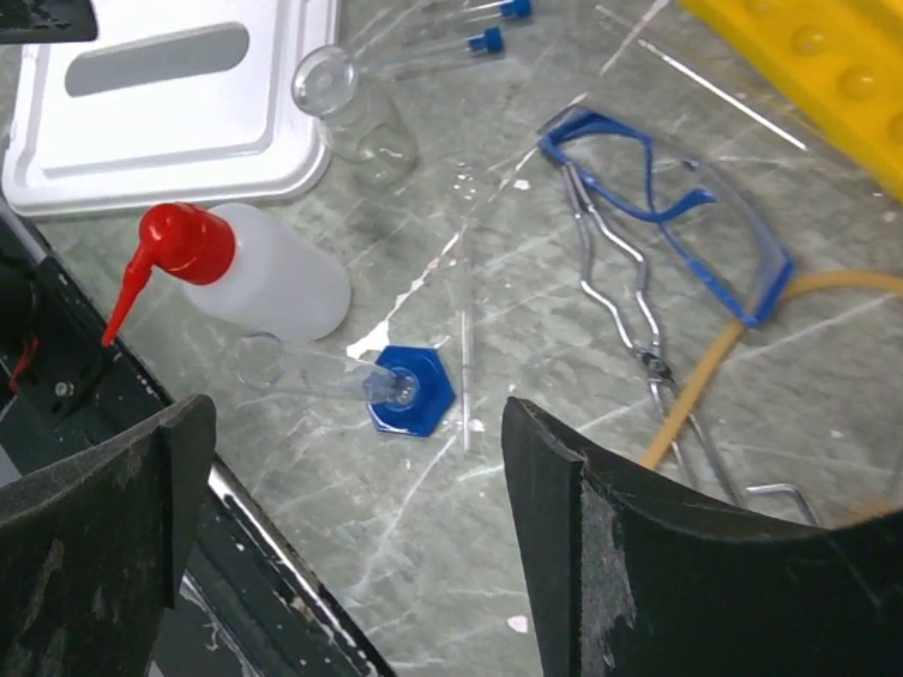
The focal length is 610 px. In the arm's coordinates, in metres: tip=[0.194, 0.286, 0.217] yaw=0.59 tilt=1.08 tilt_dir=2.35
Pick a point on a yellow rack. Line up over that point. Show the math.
Yellow rack: at (861, 57)
Going straight down, the gripper lands at: (501, 432)
Error right in the picture ~ 0.183 m
Error up in the picture ~ 0.176 m
Picture right, in the arm's axes = (cos(yaw), sin(yaw)) = (cos(0.59), sin(0.59)) = (0.831, 0.556)
Picture up, in the arm's axes = (-sin(yaw), cos(yaw)) = (-0.556, 0.831)
Move = error right * picture right + error up * picture up = 0.183 * (0.831, 0.556) + 0.176 * (-0.556, 0.831) = (0.054, 0.248) m
Goal = tip + move = (0.194, 0.286) + (0.054, 0.248) = (0.248, 0.534) m
Length of the move = sqrt(0.054**2 + 0.248**2) = 0.254 m
Lined up to begin with (within 0.02 m)? 0.254 >= 0.02, so no
